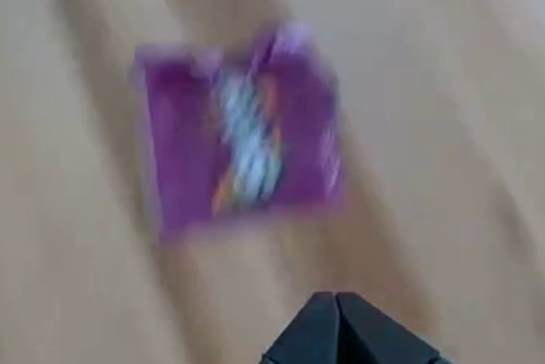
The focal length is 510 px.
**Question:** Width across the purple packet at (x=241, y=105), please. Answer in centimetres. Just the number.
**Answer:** 7.4

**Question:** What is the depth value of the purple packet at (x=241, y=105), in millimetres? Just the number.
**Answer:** 198

